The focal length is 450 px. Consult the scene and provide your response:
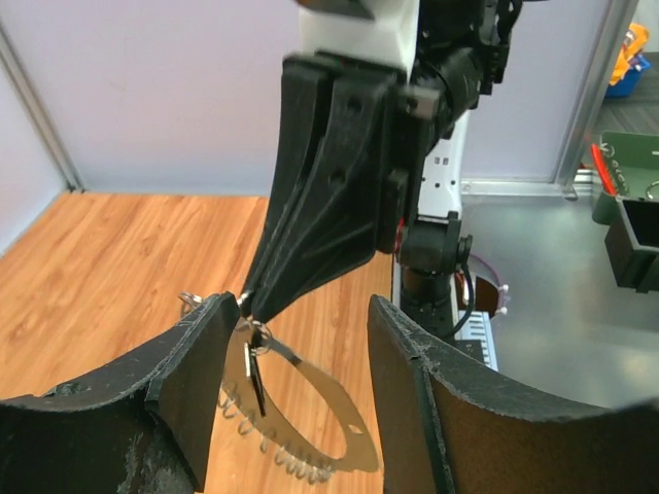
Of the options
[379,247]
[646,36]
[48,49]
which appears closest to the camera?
[379,247]

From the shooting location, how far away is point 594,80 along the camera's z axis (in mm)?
713

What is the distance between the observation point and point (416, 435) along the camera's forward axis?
3.47 inches

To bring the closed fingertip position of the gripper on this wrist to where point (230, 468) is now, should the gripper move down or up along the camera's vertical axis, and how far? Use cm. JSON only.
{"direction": "down", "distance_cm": 22.6}

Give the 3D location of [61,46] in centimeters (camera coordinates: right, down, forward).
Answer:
(-49.2, -36.8, 78.2)

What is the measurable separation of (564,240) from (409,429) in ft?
2.39

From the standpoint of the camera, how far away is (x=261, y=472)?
477mm

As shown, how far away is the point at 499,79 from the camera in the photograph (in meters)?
0.32

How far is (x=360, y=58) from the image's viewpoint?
202mm

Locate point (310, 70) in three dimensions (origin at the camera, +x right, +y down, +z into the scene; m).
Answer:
(-0.009, -0.080, 0.201)

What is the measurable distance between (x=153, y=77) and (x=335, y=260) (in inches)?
28.65

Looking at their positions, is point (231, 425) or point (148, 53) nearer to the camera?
point (231, 425)

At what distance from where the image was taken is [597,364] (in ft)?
1.82

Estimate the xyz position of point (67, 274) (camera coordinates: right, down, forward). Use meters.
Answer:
(-0.450, 0.047, 0.731)

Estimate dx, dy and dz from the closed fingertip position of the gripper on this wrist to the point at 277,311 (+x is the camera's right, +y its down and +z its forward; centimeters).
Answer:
(-1.5, 1.3, 7.4)

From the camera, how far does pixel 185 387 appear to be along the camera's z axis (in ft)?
0.29

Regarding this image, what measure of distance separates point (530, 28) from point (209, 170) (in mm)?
626

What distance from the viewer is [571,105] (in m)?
0.75

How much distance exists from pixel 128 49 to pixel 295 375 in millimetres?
641

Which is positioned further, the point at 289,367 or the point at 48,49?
the point at 48,49

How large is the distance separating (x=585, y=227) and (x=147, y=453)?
811 millimetres

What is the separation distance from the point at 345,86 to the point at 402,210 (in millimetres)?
76

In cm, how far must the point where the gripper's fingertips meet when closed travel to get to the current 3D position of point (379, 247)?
11.1

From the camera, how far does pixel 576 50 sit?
2.285 feet

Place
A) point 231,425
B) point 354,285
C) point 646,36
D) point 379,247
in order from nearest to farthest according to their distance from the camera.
1. point 379,247
2. point 231,425
3. point 354,285
4. point 646,36

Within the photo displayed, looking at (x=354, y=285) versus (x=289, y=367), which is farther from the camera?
(x=354, y=285)

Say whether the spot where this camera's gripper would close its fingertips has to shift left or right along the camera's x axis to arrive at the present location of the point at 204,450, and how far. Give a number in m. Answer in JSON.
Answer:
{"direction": "left", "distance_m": 0.021}
